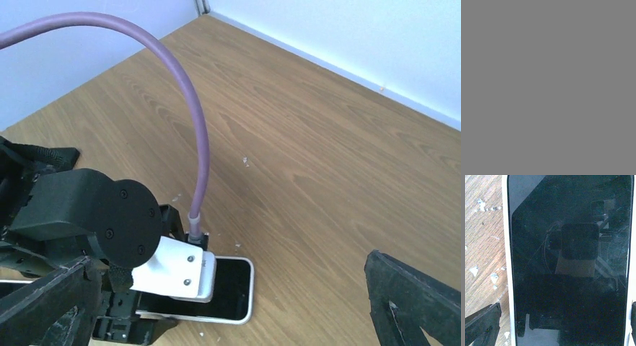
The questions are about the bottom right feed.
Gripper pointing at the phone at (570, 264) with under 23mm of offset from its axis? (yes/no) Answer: no
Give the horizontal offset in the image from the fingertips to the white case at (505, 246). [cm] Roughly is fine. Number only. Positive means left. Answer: 4
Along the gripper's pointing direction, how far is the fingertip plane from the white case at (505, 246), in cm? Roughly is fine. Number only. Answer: 1
